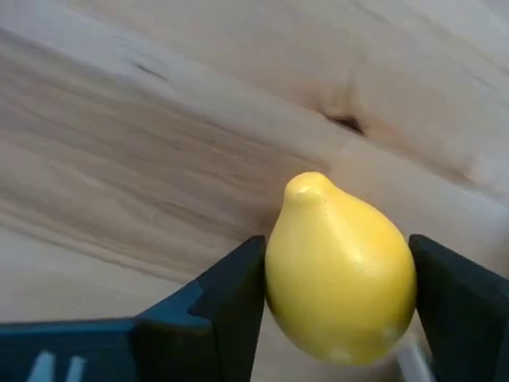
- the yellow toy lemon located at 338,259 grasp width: 4.2 centimeters
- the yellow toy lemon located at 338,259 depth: 8.5 centimeters
